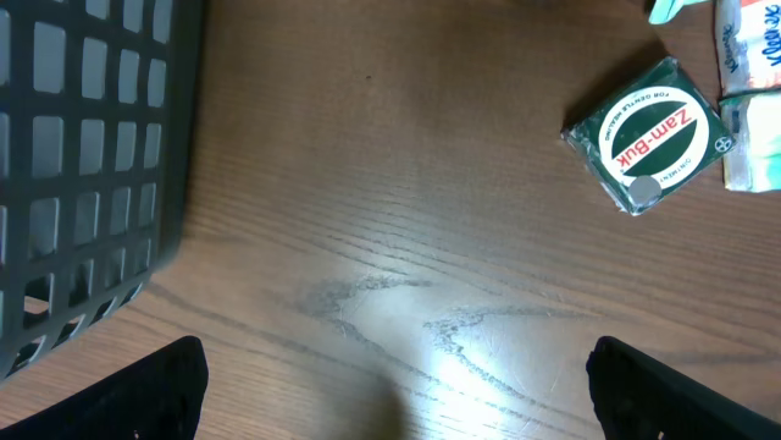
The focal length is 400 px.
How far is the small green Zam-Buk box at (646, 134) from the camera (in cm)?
22.0
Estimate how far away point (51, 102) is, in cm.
16.2
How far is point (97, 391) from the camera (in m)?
0.07
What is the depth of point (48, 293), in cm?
18.2
